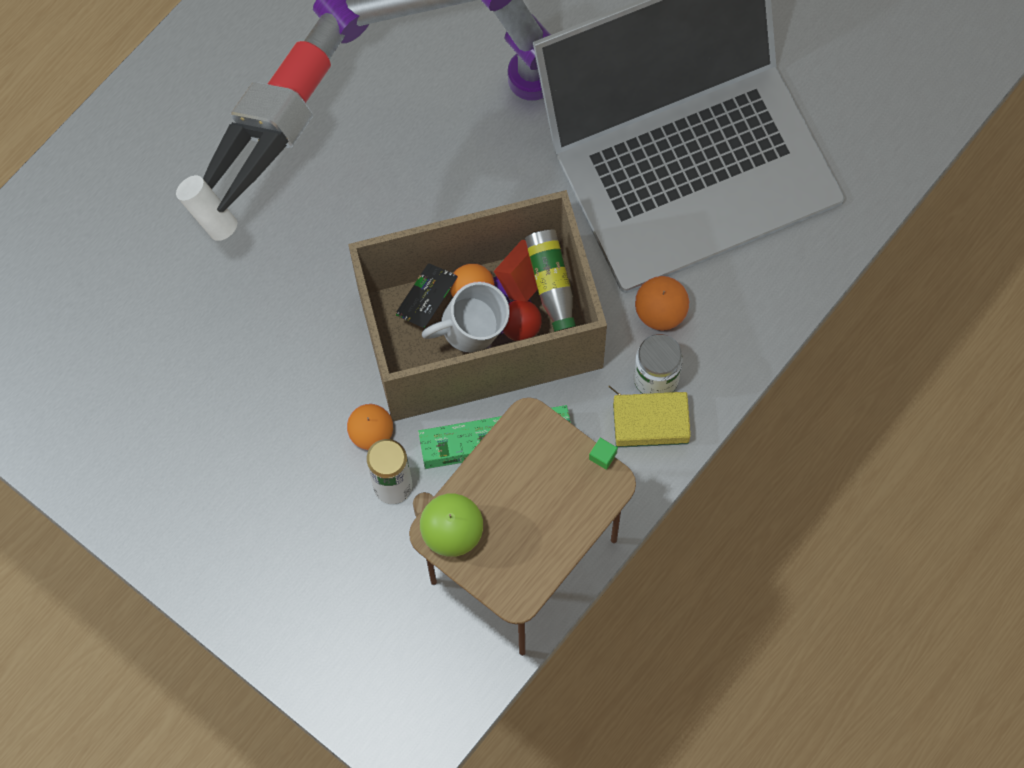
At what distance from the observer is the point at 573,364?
296.5cm

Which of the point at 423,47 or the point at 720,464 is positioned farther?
the point at 720,464

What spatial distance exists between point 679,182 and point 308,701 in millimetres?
891

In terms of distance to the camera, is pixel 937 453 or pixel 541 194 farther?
pixel 937 453

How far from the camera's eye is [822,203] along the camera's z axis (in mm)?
3077

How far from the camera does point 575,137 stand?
309.5 cm

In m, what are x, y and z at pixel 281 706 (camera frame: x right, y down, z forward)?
(-0.302, 0.423, 2.867)

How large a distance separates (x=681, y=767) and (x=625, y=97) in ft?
3.759

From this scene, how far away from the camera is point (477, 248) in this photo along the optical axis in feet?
9.848

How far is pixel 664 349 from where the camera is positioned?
2.914 m

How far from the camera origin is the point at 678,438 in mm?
2949

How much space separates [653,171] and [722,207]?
0.111m

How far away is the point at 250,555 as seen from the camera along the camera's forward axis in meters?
2.934

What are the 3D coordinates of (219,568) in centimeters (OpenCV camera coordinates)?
(-39.2, 24.7, 292.8)

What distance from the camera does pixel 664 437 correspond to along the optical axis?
9.663 ft

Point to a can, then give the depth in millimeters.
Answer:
[389, 471], 2830 millimeters

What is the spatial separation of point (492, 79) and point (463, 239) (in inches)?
12.50

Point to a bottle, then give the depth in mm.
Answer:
[551, 278], 2899 mm

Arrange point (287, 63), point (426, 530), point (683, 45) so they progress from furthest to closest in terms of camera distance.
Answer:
point (683, 45) > point (287, 63) > point (426, 530)
